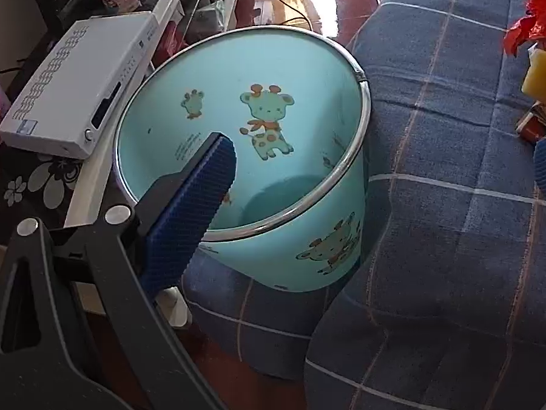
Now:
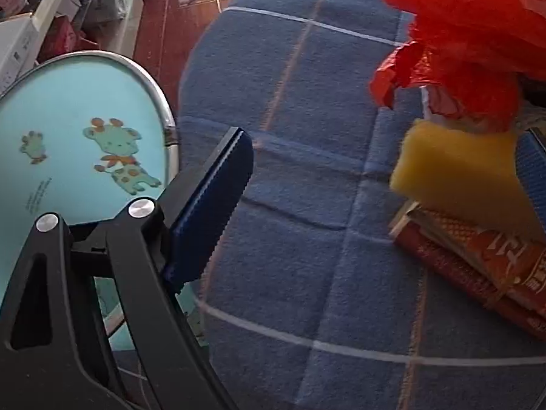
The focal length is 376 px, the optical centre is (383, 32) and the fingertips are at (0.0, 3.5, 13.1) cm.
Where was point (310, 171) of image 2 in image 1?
[463, 96]
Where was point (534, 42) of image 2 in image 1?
out of view
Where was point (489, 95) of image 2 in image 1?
out of view
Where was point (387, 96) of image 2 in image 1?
[513, 48]
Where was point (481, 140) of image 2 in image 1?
out of view
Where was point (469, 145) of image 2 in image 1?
out of view
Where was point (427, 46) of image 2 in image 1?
[538, 15]
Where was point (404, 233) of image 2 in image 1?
[526, 127]
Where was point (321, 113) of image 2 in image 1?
[465, 65]
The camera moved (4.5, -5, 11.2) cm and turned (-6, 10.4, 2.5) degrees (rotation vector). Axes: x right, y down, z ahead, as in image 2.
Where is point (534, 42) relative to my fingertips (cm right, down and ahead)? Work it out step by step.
Same point in image 1: out of view, so can't triangulate
Depth ≈ 14.5 cm
Right of the camera ≈ 6.2 cm
Down from the camera ≈ 0.4 cm
Offset = (right, down, depth) − fingertips = (6.2, 0.4, 14.5) − (0.0, 3.5, 13.1) = (6.2, -3.1, 1.4) cm
If I closed now, would that point be between the fingertips? no
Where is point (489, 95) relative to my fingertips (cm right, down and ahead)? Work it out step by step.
Same point in image 1: out of view, so can't triangulate
Depth ≈ 15.0 cm
Right of the camera ≈ 4.4 cm
Down from the camera ≈ 2.6 cm
Offset = (right, down, depth) − fingertips = (4.4, 2.6, 15.0) − (0.0, 3.5, 13.1) = (4.4, -0.9, 1.9) cm
If I closed now, would that point be between the fingertips? no
